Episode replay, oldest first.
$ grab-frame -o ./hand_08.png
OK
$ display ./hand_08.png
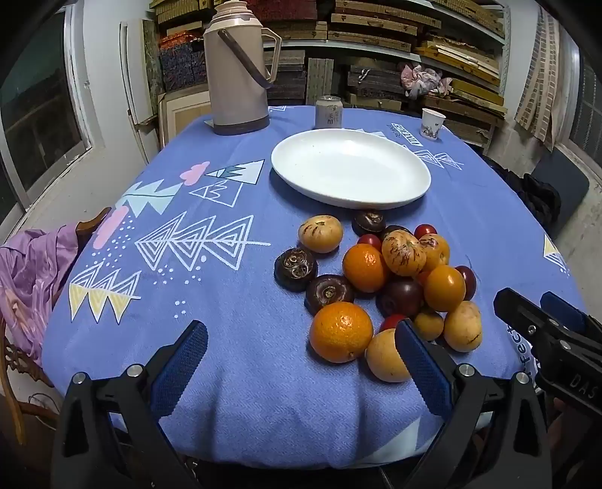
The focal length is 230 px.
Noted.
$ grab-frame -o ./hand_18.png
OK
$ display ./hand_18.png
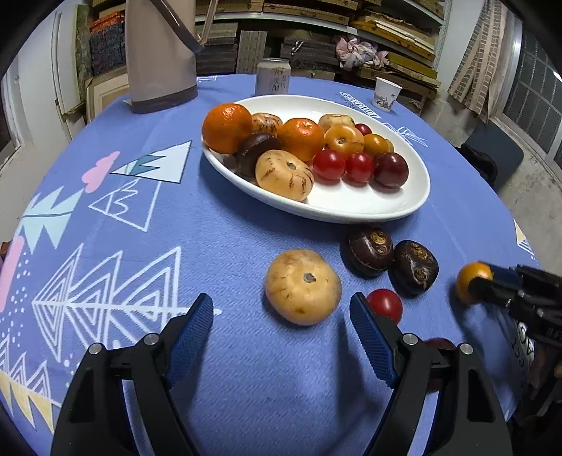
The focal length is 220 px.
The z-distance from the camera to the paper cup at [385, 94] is 41.2 centimeters.
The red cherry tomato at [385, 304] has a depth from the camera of 11.5 centimeters.
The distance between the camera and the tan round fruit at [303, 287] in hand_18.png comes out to 10.9 centimeters.
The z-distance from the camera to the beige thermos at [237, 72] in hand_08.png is 39.5 centimeters.
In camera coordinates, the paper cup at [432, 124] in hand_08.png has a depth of 49.8 centimeters.
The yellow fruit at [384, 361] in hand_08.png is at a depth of 14.0 centimeters.
